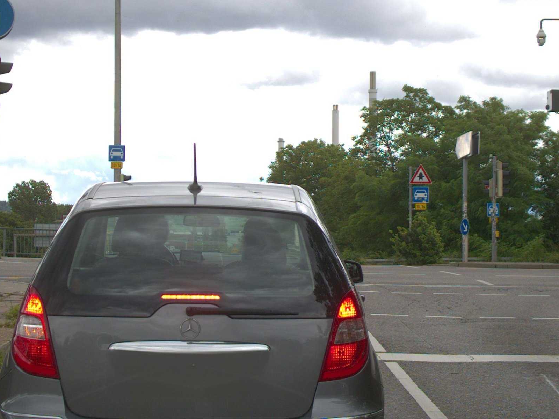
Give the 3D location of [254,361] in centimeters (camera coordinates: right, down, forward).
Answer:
(-11, 64, 509)

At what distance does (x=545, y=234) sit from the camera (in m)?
52.4

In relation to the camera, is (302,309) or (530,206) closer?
(302,309)

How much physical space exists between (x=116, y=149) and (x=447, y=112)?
3594 cm

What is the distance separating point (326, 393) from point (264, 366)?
29cm

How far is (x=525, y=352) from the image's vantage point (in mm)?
12100

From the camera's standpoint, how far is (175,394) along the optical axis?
16.5 ft

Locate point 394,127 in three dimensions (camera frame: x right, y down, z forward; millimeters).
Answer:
(7324, -5157, 76263)

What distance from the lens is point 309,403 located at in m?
5.08

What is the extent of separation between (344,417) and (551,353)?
24.3 feet

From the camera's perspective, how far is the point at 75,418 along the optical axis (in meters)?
5.06

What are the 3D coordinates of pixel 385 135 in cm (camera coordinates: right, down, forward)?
(666, -461, 7525)

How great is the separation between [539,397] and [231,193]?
454 centimetres

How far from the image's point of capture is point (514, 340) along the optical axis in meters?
13.1

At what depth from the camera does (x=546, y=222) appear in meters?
52.2

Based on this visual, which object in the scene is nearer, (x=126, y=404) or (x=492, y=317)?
(x=126, y=404)

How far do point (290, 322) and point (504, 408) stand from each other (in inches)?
165

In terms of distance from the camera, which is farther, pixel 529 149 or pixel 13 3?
pixel 529 149

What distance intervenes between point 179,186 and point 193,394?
1.23 m

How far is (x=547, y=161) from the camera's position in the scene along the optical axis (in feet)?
181

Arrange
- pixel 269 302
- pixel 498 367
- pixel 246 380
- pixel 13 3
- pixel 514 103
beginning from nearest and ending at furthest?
pixel 246 380, pixel 269 302, pixel 498 367, pixel 13 3, pixel 514 103

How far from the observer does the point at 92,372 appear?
5.03 metres

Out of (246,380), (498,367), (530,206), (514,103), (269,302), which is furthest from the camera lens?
(514,103)
